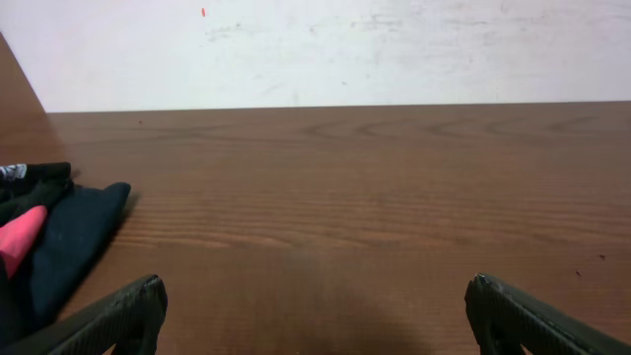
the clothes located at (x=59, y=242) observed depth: 296 mm
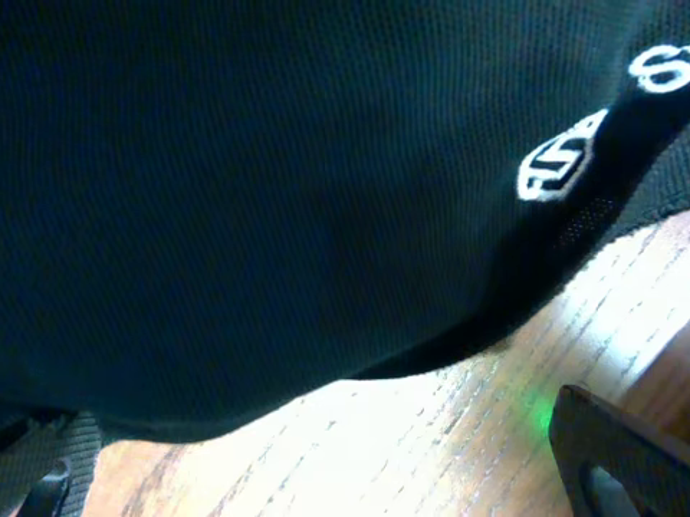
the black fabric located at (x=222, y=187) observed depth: 79 mm
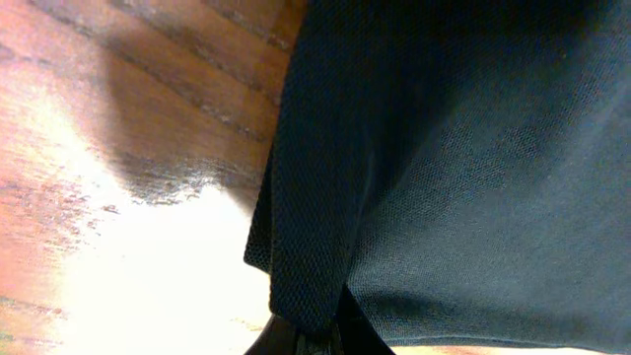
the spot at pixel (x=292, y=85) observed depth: 65 mm
